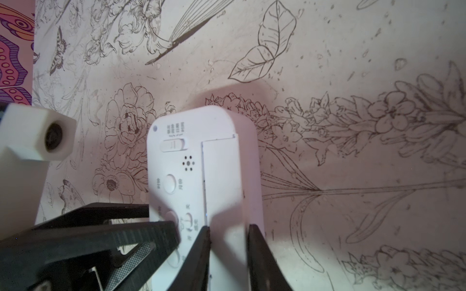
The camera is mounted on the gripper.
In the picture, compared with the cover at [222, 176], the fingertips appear lower.
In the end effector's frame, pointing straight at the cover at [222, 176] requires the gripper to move up.
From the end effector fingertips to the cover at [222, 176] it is 3.3 centimeters.
